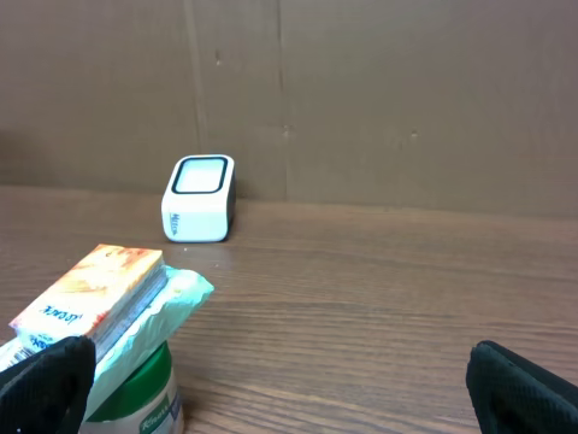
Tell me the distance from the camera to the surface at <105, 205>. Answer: The z-distance from the camera to the surface at <105, 205> is 67.1 centimeters.
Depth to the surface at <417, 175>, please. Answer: The surface at <417, 175> sits 59.0 centimeters from the camera.
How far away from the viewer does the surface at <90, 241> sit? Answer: The image puts the surface at <90, 241> at a depth of 55.4 centimeters.
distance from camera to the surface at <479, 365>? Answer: The distance from the camera to the surface at <479, 365> is 9.0 centimeters.
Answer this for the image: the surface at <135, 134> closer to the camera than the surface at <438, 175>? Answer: no
